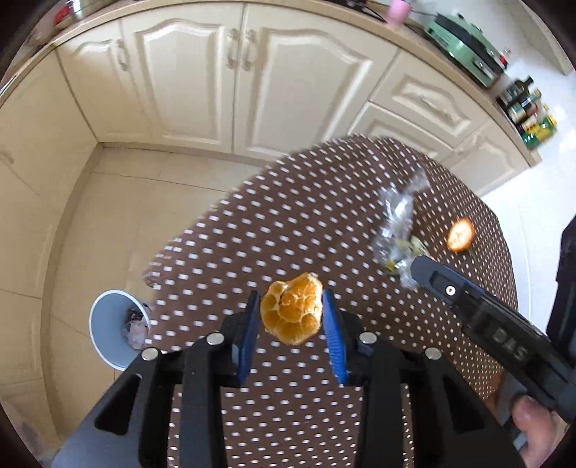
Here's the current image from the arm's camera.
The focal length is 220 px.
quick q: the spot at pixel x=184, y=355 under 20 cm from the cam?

yep

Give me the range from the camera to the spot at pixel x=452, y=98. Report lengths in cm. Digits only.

42.6

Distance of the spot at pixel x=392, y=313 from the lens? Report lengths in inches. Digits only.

6.7

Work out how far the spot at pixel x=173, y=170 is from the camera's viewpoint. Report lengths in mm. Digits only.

898

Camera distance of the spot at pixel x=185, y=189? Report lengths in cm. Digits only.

88.5

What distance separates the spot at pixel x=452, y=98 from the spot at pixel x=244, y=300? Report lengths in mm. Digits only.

761

